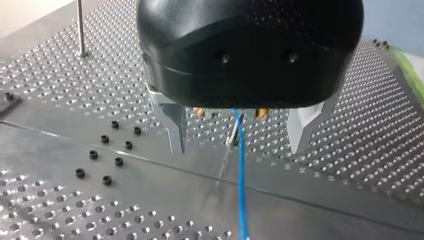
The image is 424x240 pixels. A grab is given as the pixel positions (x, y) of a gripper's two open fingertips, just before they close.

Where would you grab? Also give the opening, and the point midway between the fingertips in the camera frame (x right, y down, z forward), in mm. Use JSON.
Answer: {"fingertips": [[225, 124], [247, 128]], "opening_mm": 32, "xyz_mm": [33, 0, 449]}

